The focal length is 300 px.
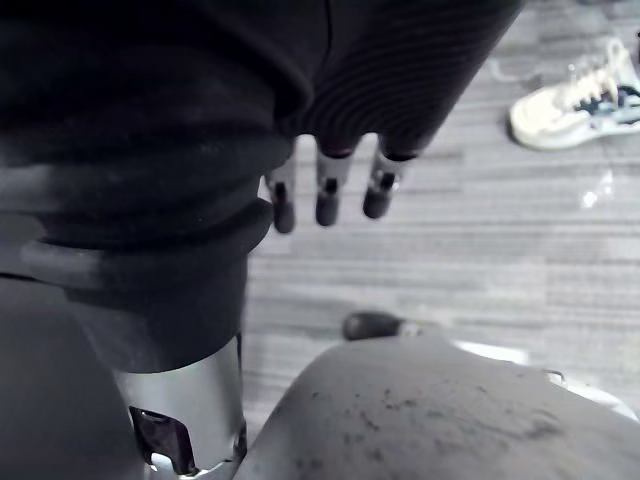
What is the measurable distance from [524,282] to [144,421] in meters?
0.588

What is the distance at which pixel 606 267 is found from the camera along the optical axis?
0.481 meters

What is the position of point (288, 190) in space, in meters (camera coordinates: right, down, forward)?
(-0.011, -0.028, 0.139)

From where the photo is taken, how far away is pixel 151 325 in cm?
6.4

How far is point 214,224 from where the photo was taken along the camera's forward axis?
0.061m

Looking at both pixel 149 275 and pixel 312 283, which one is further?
pixel 312 283

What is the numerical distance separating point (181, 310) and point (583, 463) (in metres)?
0.114

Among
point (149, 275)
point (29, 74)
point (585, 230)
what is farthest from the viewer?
point (585, 230)

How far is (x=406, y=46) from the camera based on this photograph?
0.204ft

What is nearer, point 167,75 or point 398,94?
point 167,75

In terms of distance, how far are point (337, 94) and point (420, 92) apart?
0.83 inches

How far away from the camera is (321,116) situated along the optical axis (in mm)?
80

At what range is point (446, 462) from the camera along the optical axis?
0.081 metres

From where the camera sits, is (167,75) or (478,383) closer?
(167,75)

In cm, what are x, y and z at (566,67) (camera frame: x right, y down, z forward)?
(44.8, -32.4, 52.4)

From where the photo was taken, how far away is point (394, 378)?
10.6 cm

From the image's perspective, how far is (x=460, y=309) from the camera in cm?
52.5

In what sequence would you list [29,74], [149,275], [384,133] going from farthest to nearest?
1. [384,133]
2. [149,275]
3. [29,74]

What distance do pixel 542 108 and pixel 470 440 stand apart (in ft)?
2.056

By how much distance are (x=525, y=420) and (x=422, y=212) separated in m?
0.496

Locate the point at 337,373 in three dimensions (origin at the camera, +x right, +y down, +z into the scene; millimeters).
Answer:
(9, 44, 109)

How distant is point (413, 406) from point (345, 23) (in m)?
0.104

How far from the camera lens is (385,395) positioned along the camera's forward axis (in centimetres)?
9.8
